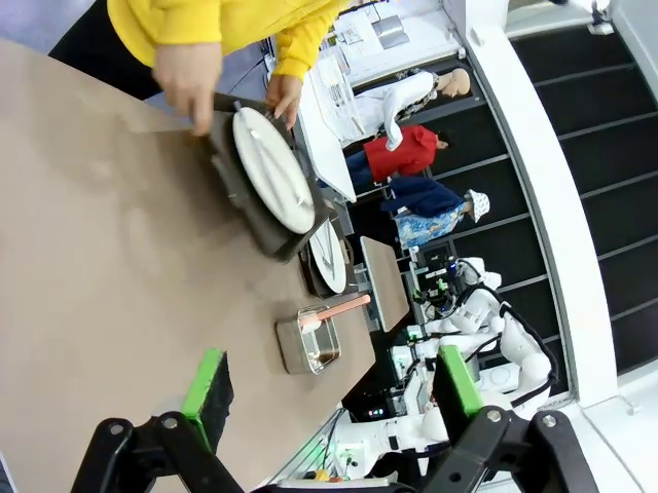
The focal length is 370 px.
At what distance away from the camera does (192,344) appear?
1.506ft

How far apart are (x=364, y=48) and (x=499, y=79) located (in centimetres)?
189.6

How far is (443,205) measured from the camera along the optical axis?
9.572 ft

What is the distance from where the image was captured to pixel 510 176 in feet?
14.33

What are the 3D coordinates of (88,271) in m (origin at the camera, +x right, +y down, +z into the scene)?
(-0.249, 0.020, 0.335)

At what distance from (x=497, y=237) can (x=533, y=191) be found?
2.477ft

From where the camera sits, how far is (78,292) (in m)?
0.32

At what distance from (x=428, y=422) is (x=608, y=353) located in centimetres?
432.3

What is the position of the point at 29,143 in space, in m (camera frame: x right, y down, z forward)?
(-0.306, -0.112, 0.284)

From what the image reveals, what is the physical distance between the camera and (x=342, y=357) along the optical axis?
96.2 cm

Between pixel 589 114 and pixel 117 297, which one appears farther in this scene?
pixel 589 114

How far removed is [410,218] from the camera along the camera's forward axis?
306.7 centimetres

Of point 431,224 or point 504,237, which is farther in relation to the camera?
point 504,237

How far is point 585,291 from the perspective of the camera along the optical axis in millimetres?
3836

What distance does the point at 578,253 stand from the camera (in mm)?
3876

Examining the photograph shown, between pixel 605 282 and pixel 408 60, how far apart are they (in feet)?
13.03

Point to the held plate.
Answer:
(272,169)

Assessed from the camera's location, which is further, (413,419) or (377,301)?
(377,301)

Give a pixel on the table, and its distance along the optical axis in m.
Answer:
(104, 258), 0.360 m
